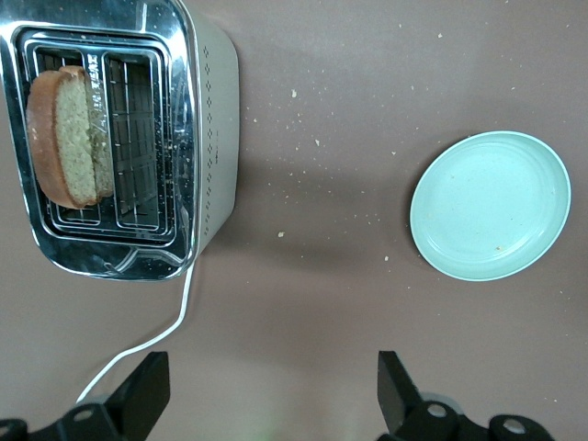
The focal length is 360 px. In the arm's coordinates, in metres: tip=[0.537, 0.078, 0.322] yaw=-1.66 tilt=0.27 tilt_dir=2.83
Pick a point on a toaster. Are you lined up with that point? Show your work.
Toaster: at (160, 64)
Spot straight below the gripper: (303, 186)
Gap right in the picture: about -0.097 m
Gap up in the picture: about 0.138 m
Picture right, in the arm's axes = (cos(yaw), sin(yaw)) = (cos(-1.66), sin(-1.66)) = (-0.089, -0.996)
Picture up, in the arm's axes = (-sin(yaw), cos(yaw)) = (0.996, -0.089)
Move = gap right * picture right + gap up * picture up = -0.097 * (-0.089, -0.996) + 0.138 * (0.996, -0.089) = (0.146, 0.084) m
New position = tip + move = (0.537, 0.078) + (0.146, 0.084) = (0.683, 0.162) m
Distance to move = sqrt(0.146^2 + 0.084^2) = 0.168 m
Lined up (within 0.02 m)? 0.168 >= 0.02, so no
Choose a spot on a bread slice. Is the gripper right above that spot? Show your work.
Bread slice: at (58, 115)
Spot straight below the gripper: (303, 186)
Gap right in the picture: about -0.157 m
Gap up in the picture: about 0.105 m
Picture right, in the arm's axes = (cos(yaw), sin(yaw)) = (cos(-1.66), sin(-1.66)) = (-0.089, -0.996)
Picture up, in the arm's axes = (-sin(yaw), cos(yaw)) = (0.996, -0.089)
Move = gap right * picture right + gap up * picture up = -0.157 * (-0.089, -0.996) + 0.105 * (0.996, -0.089) = (0.119, 0.147) m
New position = tip + move = (0.537, 0.078) + (0.119, 0.147) = (0.656, 0.225) m
Distance to move = sqrt(0.119^2 + 0.147^2) = 0.189 m
Lined up (within 0.02 m)? 0.189 >= 0.02, so no
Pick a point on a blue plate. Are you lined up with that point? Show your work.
Blue plate: at (491, 207)
Spot straight below the gripper: (303, 186)
Gap right in the picture: about 0.246 m
Gap up in the picture: about -0.028 m
Picture right, in the arm's axes = (cos(yaw), sin(yaw)) = (cos(-1.66), sin(-1.66)) = (-0.089, -0.996)
Picture up, in the arm's axes = (-sin(yaw), cos(yaw)) = (0.996, -0.089)
Move = gap right * picture right + gap up * picture up = 0.246 * (-0.089, -0.996) + (-0.028) * (0.996, -0.089) = (-0.050, -0.243) m
New position = tip + move = (0.537, 0.078) + (-0.050, -0.243) = (0.487, -0.165) m
Distance to move = sqrt((-0.050)^2 + (-0.243)^2) = 0.248 m
Lined up (within 0.02 m)? 0.248 >= 0.02, so no
